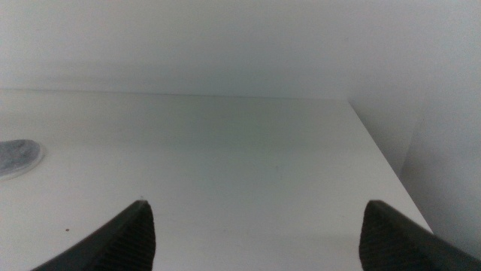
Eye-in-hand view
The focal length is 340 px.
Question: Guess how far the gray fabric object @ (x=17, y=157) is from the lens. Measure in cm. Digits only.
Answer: 42.6

